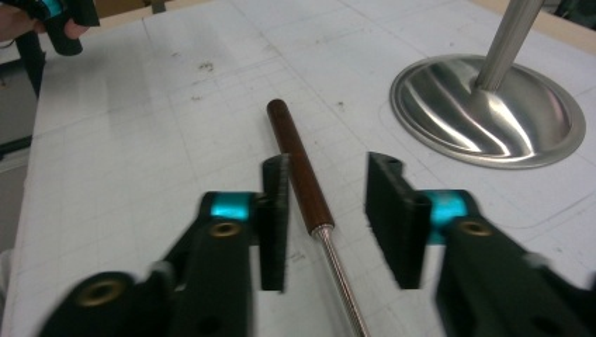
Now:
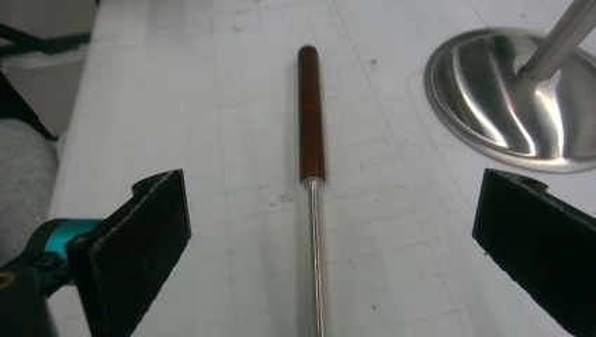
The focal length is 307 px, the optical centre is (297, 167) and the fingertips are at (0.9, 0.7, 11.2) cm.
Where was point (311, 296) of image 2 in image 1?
out of view
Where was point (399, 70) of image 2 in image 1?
[367, 107]
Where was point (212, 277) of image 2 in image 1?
out of view
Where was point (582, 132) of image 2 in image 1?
[541, 129]
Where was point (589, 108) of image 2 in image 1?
[536, 107]
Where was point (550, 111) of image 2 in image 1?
[507, 116]
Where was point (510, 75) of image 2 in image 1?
[462, 92]
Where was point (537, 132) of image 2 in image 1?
[504, 135]
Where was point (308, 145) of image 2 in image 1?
[307, 193]
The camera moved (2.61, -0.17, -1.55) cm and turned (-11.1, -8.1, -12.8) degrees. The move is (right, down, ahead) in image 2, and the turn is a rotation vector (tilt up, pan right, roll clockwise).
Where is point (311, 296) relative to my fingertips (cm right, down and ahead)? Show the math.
In image 1: out of view, so can't triangulate
Depth ≈ 17.3 cm
Right of the camera = (x - centre x) * depth / focal length = (311 - 297) * 17.3 / 307 = 0.8 cm
Down from the camera = (y - centre y) * depth / focal length = (296 - 167) * 17.3 / 307 = 7.3 cm
Offset = (right, down, depth) - fingertips = (0.8, 7.3, 17.3) - (0.9, 0.7, 11.2) = (-0.1, 6.6, 6.1) cm
Between the fingers? no
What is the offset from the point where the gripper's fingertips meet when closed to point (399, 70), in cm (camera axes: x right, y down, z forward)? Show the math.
In image 1: (367, 107)
Lens distortion: small
Corrected for the turn = (367, 107) rotated by (11.1, 8.1, 12.8) degrees = (440, 62)
Shift in x = 440 - 399 = 41 px
Pixels from centre = 440 - 297 = 143 px
Depth = (focal length * move right - pixels from centre * move ahead) / shift = (307 * 2.61 - 143 * (-1.55)) / 41 = (801.27 - (-221.65)) / 41 = 1022.92 / 41 = 24.9 cm
Right of the camera = (x - centre x) * depth / focal length = (399 - 297) * 24.9 / 307 = 8.3 cm
Down from the camera = (y - centre y) * depth / focal length = (70 - 167) * 24.9 / 307 = -7.9 cm
Offset = (right, down, depth) - fingertips = (8.3, -7.9, 24.9) - (0.9, 0.7, 11.2) = (7.4, -8.6, 13.7) cm
Between the fingers? no
